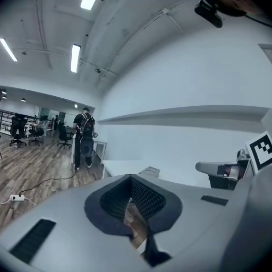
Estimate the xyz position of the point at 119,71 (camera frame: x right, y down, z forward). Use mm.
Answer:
(-544, -2326, 2381)

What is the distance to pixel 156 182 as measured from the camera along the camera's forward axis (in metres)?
0.08

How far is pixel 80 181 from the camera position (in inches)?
52.36

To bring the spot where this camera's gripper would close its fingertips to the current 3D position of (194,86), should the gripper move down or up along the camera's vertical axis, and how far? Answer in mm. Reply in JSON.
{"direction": "up", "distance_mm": 586}

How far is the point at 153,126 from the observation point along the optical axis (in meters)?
1.24

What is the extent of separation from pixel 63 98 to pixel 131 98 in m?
3.53

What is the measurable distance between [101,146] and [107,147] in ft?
1.67

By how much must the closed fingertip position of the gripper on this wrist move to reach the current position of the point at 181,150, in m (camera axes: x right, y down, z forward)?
(0.518, 0.110, 0.727)

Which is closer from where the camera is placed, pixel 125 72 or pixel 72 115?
pixel 125 72

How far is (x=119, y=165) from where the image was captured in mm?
876

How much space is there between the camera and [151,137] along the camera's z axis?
3.992ft

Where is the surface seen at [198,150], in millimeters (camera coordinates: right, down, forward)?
(632, 147, 711)

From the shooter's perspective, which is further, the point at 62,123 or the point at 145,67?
the point at 62,123

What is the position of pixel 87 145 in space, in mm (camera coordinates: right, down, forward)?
(-1183, 246, 1772)

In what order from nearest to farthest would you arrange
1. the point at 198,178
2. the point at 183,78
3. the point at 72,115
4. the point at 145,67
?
the point at 198,178 < the point at 183,78 < the point at 145,67 < the point at 72,115

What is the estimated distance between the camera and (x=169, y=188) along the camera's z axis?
6.7 centimetres

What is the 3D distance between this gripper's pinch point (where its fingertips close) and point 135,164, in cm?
95.5

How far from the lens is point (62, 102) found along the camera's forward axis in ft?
10.59

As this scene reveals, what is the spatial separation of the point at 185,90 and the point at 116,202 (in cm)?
108.9

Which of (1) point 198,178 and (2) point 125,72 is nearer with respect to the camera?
(1) point 198,178

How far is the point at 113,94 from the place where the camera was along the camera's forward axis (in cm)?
251.2

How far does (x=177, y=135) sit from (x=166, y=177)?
0.50 metres

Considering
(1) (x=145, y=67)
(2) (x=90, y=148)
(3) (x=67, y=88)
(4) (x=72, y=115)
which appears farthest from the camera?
(4) (x=72, y=115)

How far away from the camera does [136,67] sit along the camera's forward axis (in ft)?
5.56

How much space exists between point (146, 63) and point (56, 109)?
191.05 inches

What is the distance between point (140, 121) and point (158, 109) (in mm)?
501

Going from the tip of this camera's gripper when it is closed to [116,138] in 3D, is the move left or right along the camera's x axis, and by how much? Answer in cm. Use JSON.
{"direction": "left", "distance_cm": 53.0}
